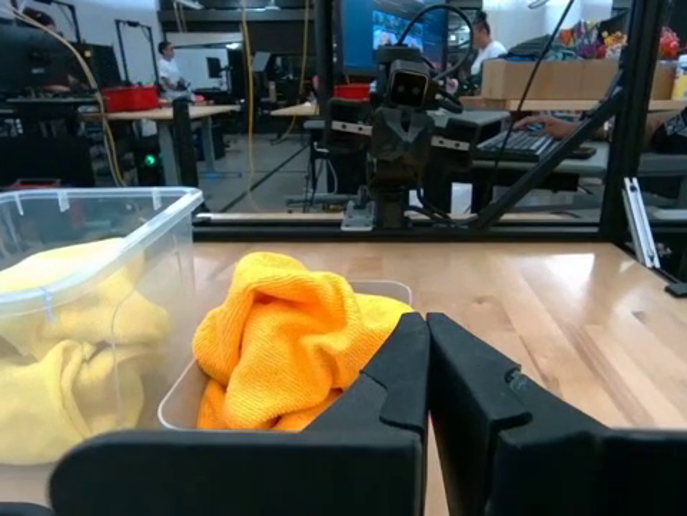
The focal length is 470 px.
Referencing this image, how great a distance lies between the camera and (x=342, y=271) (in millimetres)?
641

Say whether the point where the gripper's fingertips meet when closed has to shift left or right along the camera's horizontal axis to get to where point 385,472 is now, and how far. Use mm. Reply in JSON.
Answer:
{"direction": "left", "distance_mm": 16}

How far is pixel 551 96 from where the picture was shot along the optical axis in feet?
7.196

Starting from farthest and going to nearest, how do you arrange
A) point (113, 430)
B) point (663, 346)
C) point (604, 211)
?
point (604, 211) → point (663, 346) → point (113, 430)

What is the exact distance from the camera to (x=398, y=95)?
584 millimetres

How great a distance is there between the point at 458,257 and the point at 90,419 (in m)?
0.504

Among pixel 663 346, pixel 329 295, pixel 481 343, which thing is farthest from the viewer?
pixel 663 346

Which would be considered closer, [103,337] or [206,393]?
[206,393]

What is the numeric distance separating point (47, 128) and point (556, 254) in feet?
13.442

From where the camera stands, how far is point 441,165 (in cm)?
59.9

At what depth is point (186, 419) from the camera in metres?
0.280

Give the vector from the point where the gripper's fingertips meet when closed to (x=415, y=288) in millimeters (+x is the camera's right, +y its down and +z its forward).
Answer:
(73, 19, 475)

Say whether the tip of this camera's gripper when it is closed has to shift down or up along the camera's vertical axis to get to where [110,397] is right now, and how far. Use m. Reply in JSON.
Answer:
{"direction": "down", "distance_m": 0.079}

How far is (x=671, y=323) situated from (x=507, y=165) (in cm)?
64.9

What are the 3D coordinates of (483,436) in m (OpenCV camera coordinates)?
(0.019, 0.025, 0.062)

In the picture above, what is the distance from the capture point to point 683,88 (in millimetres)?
1948

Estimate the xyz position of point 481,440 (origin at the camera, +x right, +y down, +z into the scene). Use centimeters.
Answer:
(1.9, 2.6, 6.3)

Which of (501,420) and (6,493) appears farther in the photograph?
(6,493)

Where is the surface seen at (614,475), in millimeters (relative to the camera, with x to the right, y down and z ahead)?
(21, 17, 33)

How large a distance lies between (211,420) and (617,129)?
693mm

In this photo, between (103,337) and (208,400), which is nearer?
(208,400)

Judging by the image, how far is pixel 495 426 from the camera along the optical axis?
59 millimetres

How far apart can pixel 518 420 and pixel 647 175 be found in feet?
9.752

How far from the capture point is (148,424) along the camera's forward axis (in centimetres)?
37.7

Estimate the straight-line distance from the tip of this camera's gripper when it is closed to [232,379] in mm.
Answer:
188

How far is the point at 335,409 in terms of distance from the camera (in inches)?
2.52

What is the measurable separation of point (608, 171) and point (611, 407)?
468mm
